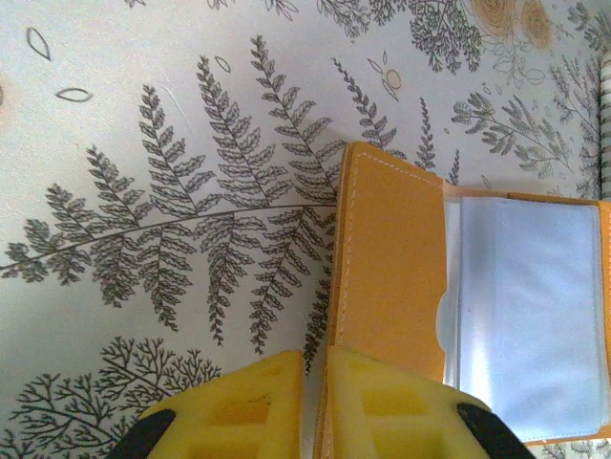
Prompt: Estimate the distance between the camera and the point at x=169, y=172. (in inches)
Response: about 4 inches

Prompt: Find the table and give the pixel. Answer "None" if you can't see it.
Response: x=144, y=125

